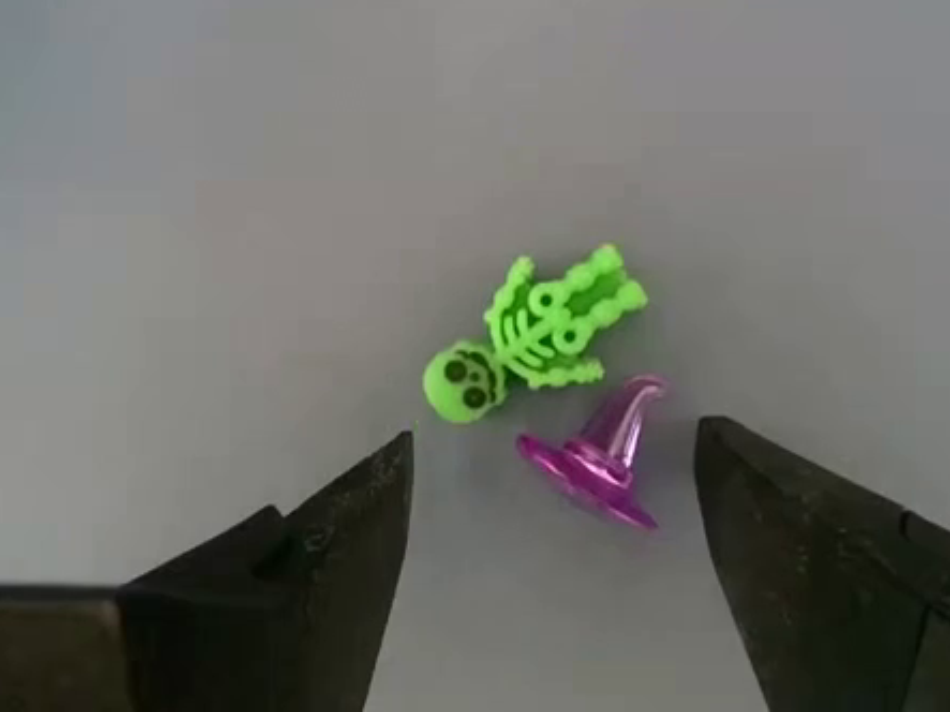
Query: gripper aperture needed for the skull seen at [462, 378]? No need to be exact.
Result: 1 cm
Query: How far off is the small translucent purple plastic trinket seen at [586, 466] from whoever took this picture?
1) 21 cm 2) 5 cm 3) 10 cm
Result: 3) 10 cm
